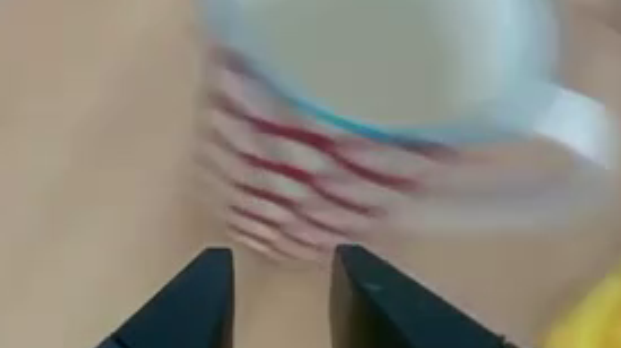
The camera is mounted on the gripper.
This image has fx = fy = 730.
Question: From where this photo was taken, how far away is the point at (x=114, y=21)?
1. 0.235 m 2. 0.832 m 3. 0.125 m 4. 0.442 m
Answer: 4

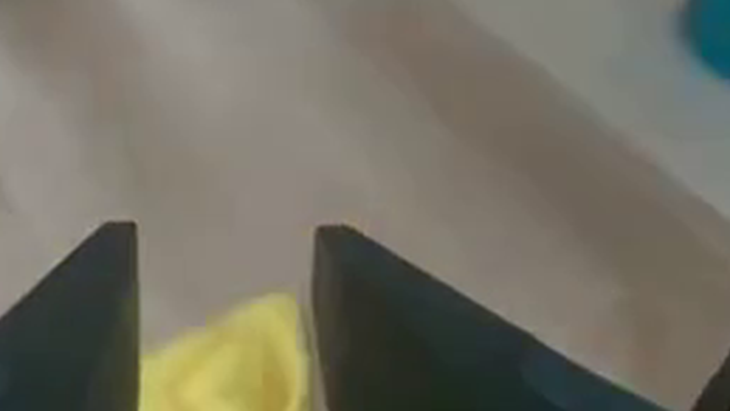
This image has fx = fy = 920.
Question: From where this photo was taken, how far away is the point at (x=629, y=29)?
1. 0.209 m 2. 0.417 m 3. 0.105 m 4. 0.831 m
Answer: 2

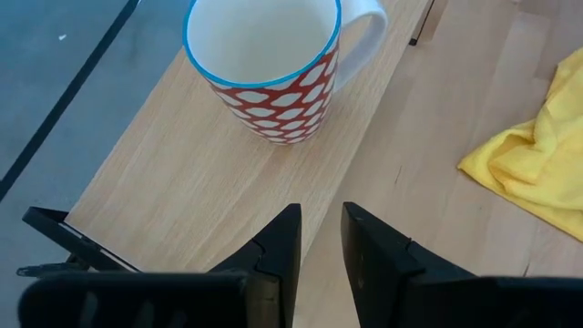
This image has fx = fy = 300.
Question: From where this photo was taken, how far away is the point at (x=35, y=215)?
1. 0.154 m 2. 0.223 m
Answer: 2

